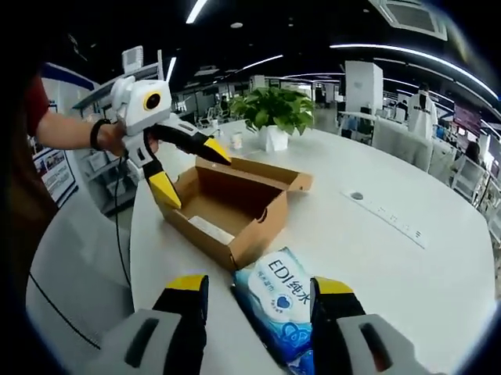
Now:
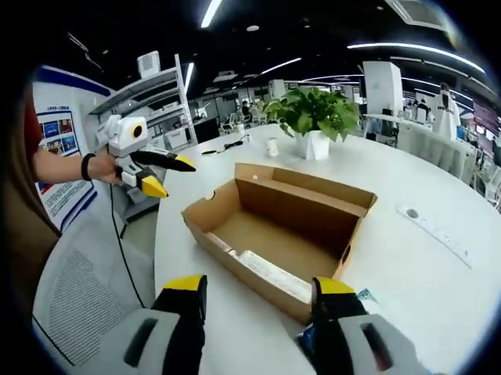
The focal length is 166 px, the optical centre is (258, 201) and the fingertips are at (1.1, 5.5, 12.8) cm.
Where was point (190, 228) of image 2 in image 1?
[159, 205]
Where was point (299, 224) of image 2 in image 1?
[242, 200]
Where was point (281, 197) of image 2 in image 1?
[230, 179]
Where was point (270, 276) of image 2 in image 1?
[206, 230]
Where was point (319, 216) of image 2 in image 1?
[256, 193]
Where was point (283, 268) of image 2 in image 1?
[217, 226]
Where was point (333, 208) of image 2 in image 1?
[264, 185]
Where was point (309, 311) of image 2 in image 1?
[229, 253]
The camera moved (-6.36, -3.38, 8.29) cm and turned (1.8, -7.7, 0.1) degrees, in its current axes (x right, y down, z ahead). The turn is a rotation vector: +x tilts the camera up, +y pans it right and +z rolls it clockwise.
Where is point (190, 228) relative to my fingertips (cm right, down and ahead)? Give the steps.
Same point in image 1: (159, 205)
Lens distortion: too large to triangulate
Depth ≈ 30.0 cm
Right of the camera ≈ -13.2 cm
Down from the camera ≈ 5.3 cm
Offset = (right, down, depth) - fingertips = (-13.2, 5.3, 30.0) - (1.1, 5.5, 12.8) = (-14.3, -0.2, 17.2) cm
Would the fingertips close on that exact spot? no
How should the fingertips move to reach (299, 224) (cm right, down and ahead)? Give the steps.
Same point in image 1: (242, 200)
Lens distortion: small
Corrected for the turn = (242, 200) rotated by (-1.8, 7.7, -0.1) degrees = (264, 205)
Disparity in x = 264 - 299 = -35 px
Pixels from centre = 264 - 258 = 6 px
Depth = (focal length * move right - pixels from centre * move ahead) / disparity = (166 * (-6.36) - 6 * 8.29) / (-35) = (-1055.76 - 49.74) / (-35) = -1105.5 / (-35) = 31.6 cm
Right of the camera ≈ 8.1 cm
Down from the camera ≈ 4.6 cm
Offset = (right, down, depth) - fingertips = (8.1, 4.6, 31.6) - (1.1, 5.5, 12.8) = (7.0, -0.9, 18.8) cm
Would the fingertips close on that exact spot? no
